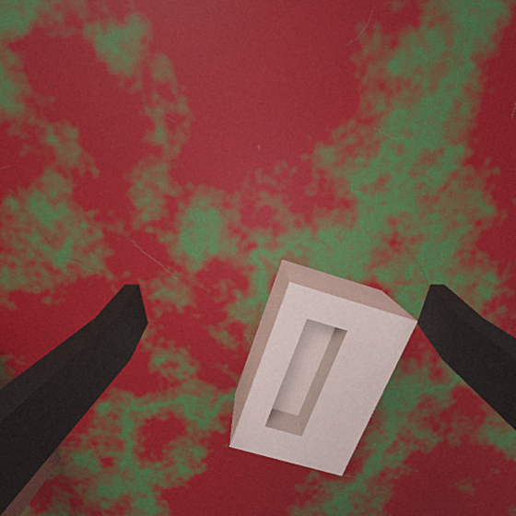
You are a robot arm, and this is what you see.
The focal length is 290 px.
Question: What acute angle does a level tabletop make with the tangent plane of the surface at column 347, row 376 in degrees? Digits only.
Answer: 0

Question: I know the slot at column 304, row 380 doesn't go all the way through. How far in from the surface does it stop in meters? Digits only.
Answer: 0.015

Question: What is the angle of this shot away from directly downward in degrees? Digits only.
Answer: 14

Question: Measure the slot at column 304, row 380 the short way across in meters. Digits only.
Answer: 0.021

